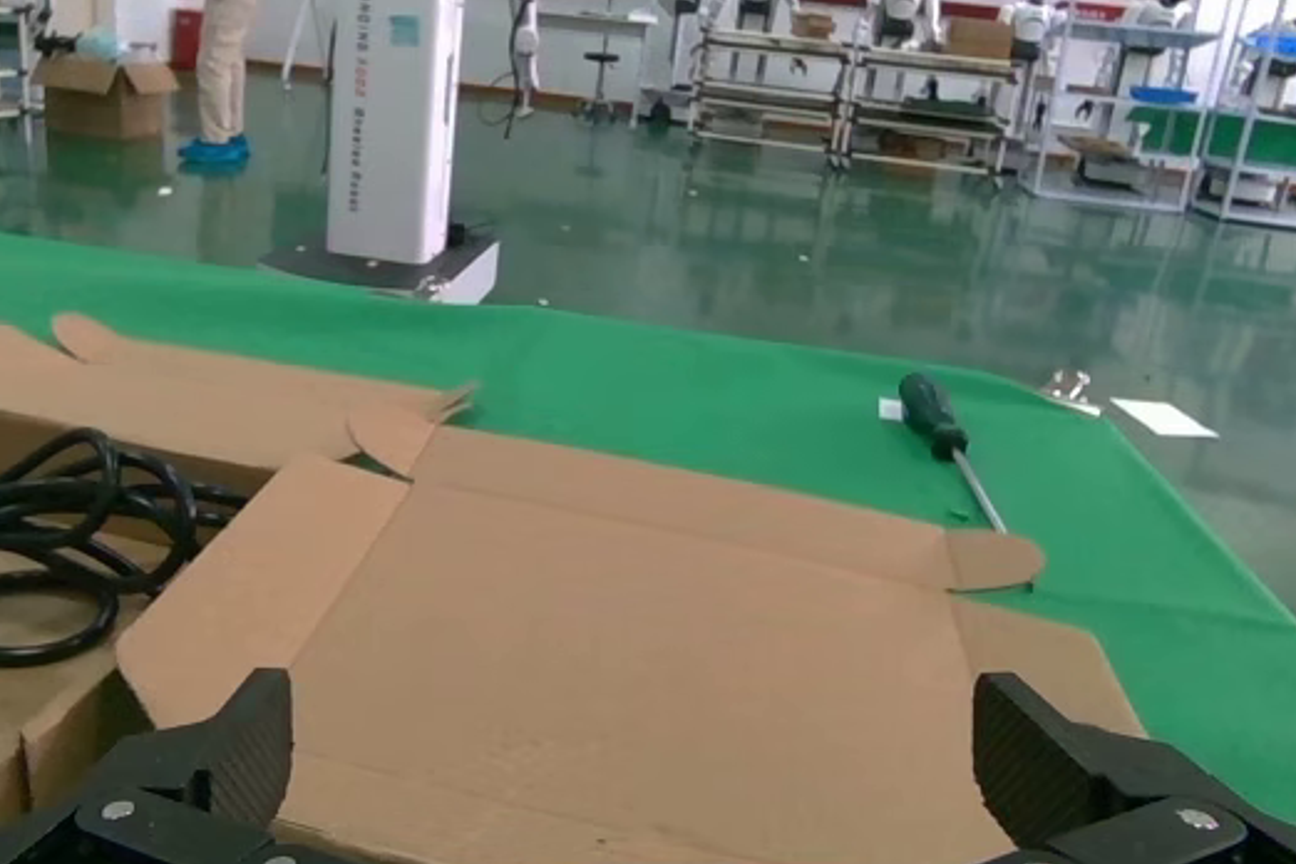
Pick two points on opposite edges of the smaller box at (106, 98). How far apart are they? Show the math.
Real size ~ 61.8 cm
Edge pixels: (46, 93), (167, 104)
Size in the image = sqrt((167 - 46)**2 + (104 - 93)**2) = 121 px
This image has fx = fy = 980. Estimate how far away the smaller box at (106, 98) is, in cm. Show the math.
Depth = focal length * real size / size in the image = 980 * 61.8 / 121 = 500.5 cm
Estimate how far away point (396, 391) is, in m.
0.632
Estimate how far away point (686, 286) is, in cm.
361.4
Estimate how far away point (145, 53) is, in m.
5.609
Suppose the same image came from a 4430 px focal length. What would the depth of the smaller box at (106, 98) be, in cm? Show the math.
Depth = focal length * real size / size in the image = 4430 * 61.8 / 121 = 2262.6 cm
